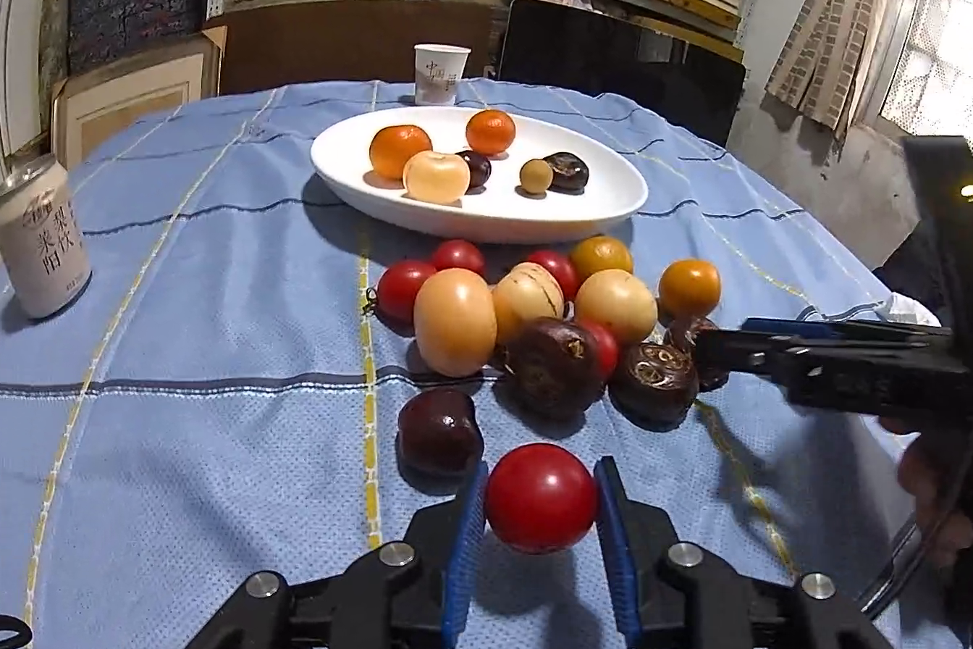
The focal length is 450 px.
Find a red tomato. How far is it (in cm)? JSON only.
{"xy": [541, 498], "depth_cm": 10.6}
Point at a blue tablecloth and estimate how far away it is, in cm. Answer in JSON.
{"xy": [184, 392], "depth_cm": 14.9}
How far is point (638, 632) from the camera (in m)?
0.06
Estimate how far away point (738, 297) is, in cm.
29.7
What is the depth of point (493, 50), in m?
1.17
